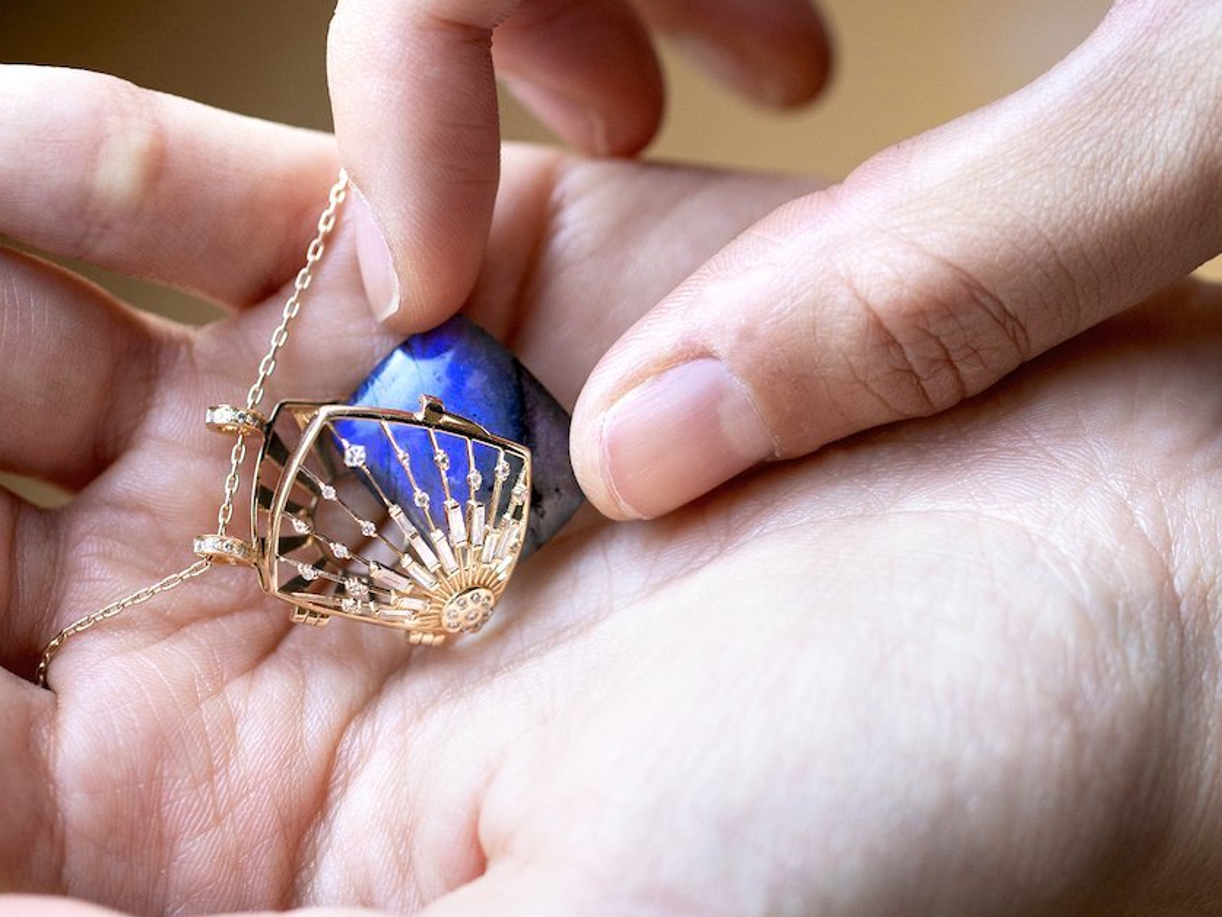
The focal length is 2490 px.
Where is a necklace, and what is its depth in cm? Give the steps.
Position in the image: (386, 484)
Edge pixels: (41, 654), (561, 412)
Span in pixels = sqrt((561 - 41)^2 + (654 - 412)^2) = 574 px
Real span: about 5.3 cm
Depth = focal length * real span / span in pixels = 2490 * 5.3 / 574 = 23.0 cm
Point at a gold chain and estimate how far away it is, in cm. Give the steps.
Position in the image: (237, 447)
Edge pixels: (48, 684), (349, 181)
Span in pixels = sqrt((349 - 48)^2 + (684 - 181)^2) = 586 px
Real span: about 5.6 cm
Depth = focal length * real span / span in pixels = 2490 * 5.6 / 586 = 23.8 cm
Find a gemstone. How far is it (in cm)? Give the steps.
Position in the image: (482, 402)
Edge pixels: (393, 354), (584, 497)
Span in pixels = sqrt((584 - 393)^2 + (497 - 354)^2) = 239 px
Real span: about 2.2 cm
Depth = focal length * real span / span in pixels = 2490 * 2.2 / 239 = 22.9 cm
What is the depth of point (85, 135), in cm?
22.8
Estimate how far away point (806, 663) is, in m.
0.20
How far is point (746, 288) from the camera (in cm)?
21.4
